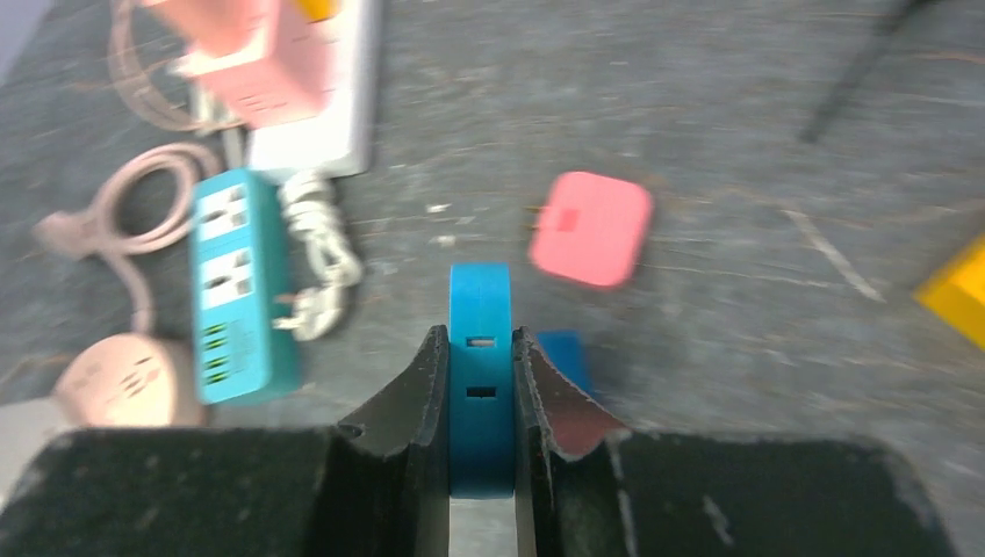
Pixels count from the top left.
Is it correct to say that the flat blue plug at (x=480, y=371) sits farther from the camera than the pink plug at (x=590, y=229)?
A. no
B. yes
A
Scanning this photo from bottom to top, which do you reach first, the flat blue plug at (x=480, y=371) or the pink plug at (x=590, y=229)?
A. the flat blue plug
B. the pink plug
A
